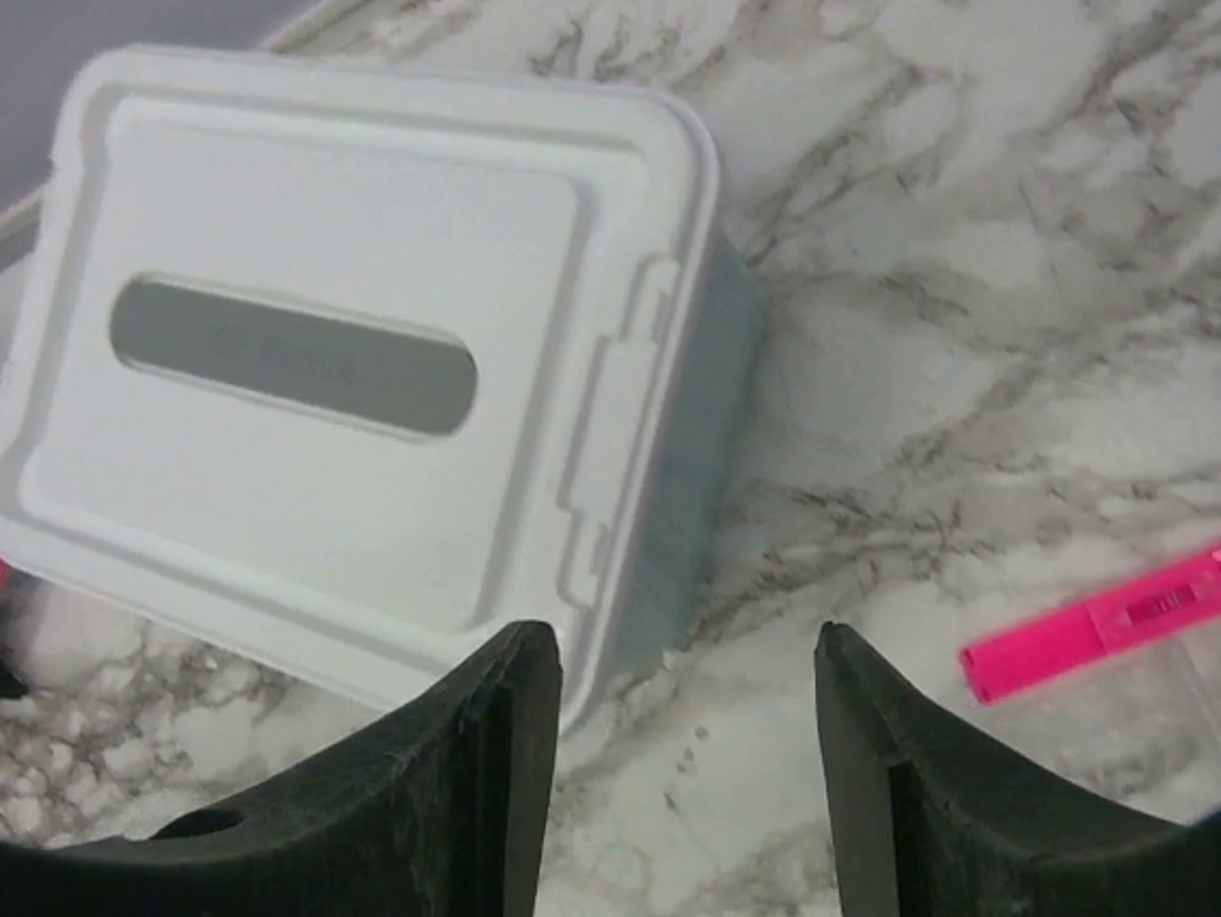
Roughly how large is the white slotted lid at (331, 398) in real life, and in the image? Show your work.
Physical span ≈ 20.7 cm
Edge pixels: (268, 664), (409, 76)
Span in pixels = sqrt((409 - 268)^2 + (664 - 76)^2) = 605 px
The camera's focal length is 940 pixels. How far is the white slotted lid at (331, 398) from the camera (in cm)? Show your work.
Depth = focal length * physical span / span in pixels = 940 * 20.7 / 605 = 32.2 cm
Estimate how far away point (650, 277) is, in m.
0.286
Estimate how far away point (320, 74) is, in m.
0.331
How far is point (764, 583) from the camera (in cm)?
42.6
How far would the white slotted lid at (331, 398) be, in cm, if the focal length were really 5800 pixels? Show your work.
Depth = focal length * physical span / span in pixels = 5800 * 20.7 / 605 = 198.4 cm
